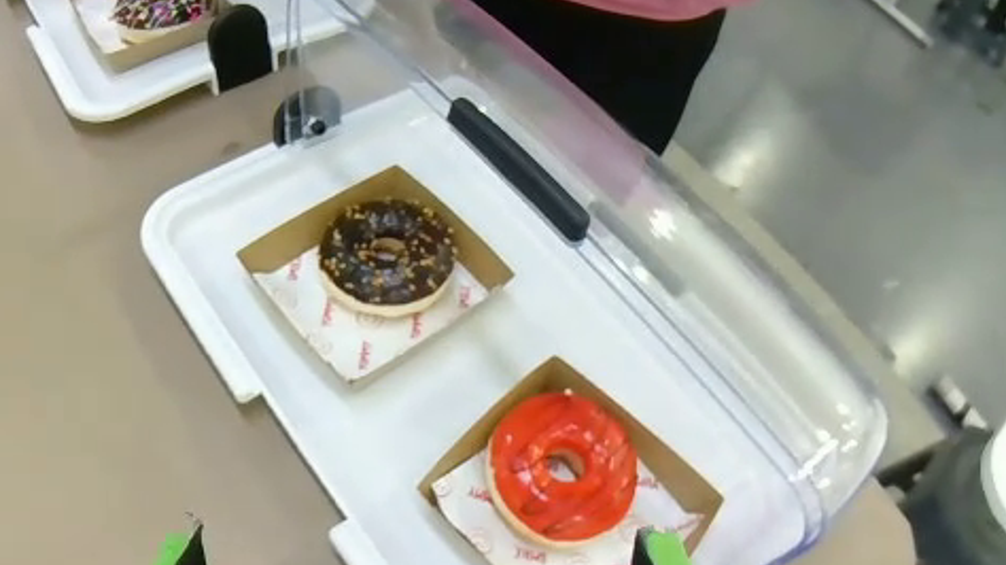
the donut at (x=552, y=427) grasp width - 8.8 centimeters
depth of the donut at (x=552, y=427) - 44.8 centimeters
